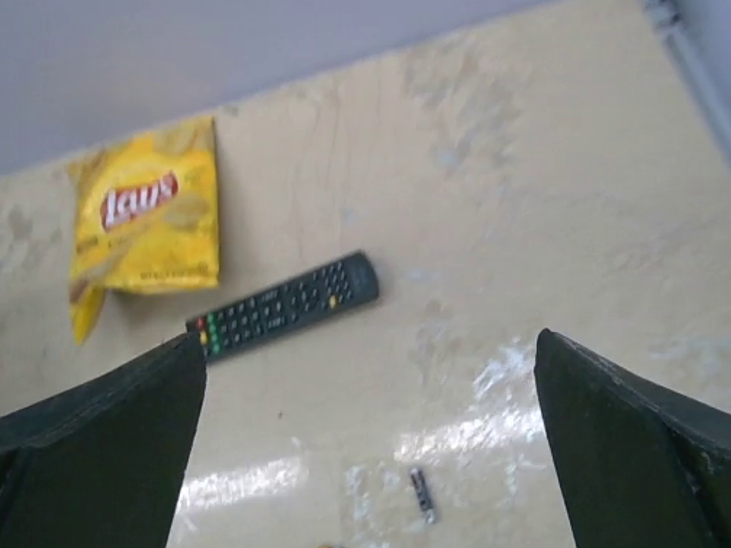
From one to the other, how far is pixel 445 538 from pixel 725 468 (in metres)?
0.410

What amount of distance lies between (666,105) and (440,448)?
0.376 meters

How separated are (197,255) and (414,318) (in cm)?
19.9

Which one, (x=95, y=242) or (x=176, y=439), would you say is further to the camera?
(x=95, y=242)

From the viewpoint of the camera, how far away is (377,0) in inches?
21.76

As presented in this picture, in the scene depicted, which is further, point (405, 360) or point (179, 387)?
point (405, 360)

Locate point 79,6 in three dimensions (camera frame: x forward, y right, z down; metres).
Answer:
(0.497, -0.250, -0.234)

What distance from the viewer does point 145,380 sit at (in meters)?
0.111

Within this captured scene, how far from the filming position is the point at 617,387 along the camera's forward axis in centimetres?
10.3

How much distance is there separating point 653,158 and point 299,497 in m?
0.428

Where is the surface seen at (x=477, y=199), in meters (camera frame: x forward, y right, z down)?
(0.530, 0.104, -0.069)

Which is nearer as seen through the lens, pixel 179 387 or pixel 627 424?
pixel 627 424

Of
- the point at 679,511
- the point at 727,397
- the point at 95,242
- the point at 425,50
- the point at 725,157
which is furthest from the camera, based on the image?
the point at 425,50

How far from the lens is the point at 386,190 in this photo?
0.554 meters

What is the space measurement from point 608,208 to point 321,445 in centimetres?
32.4

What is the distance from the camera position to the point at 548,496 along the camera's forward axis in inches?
16.97

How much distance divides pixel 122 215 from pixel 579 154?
0.449 metres

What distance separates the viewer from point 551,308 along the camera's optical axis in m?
0.480

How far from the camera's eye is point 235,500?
1.578 ft

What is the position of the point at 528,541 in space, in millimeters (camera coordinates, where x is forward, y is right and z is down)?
(424, 123, 201)

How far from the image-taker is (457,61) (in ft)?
1.932

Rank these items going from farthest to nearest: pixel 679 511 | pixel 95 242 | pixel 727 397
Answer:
pixel 95 242 > pixel 727 397 > pixel 679 511

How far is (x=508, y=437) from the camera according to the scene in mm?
452
